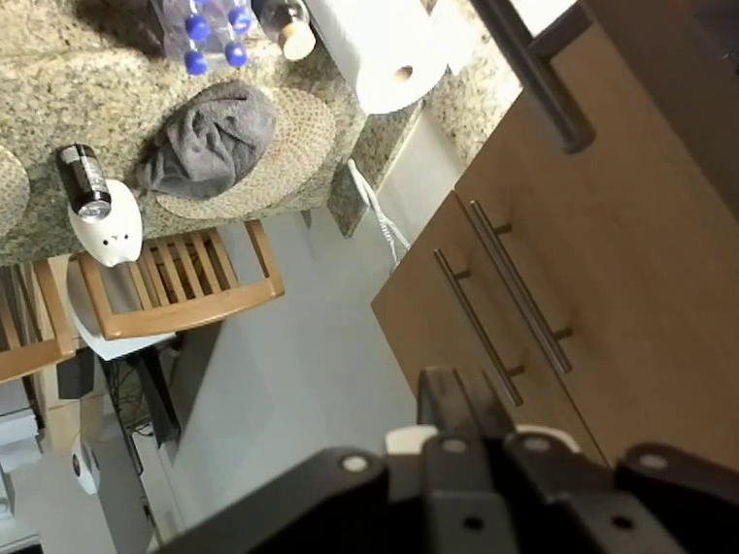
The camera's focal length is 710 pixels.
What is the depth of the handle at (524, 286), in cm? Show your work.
Actual size ≈ 19.9 cm
Edges: (473, 201), (572, 366)
Size in pixels = √((572 − 473)² + (366 − 201)²) = 192 px
Distance = focal length × actual size / size in pixels = 710 × 19.9 / 192 = 73.6 cm
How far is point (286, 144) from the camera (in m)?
1.378
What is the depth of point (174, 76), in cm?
109.9
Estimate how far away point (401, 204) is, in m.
1.440
